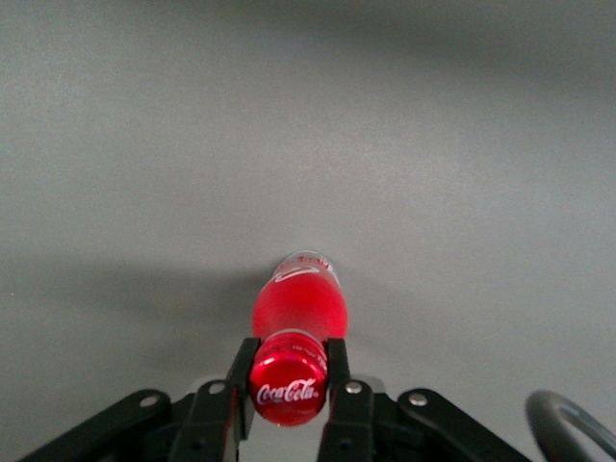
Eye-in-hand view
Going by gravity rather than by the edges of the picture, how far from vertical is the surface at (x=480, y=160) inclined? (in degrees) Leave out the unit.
90
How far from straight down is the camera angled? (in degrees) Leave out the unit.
5
